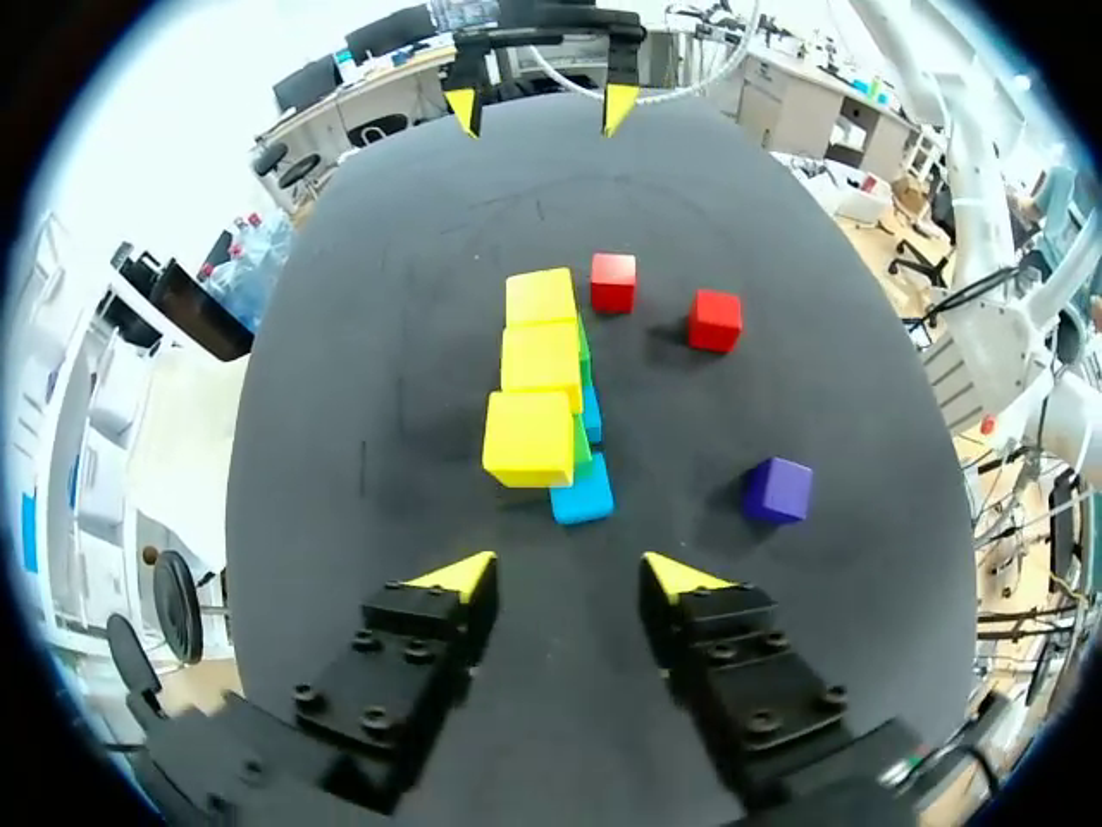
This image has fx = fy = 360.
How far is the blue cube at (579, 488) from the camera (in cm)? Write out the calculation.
True span ~ 3.0 cm
Opposite edges: (549, 495), (608, 483)
Span in pixels = sqrt((608 - 549)**2 + (495 - 483)**2) = 60 px
Distance = focal length * true span / span in pixels = 360 * 3.0 / 60 = 18.0 cm
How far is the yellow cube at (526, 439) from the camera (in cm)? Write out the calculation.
True span ~ 3.2 cm
Opposite edges: (484, 439), (572, 439)
Span in pixels = 572 - 484 = 88 px
Distance = focal length * true span / span in pixels = 360 * 3.2 / 88 = 13.1 cm
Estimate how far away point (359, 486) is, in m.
0.222
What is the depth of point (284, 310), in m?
0.304
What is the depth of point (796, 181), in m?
0.323
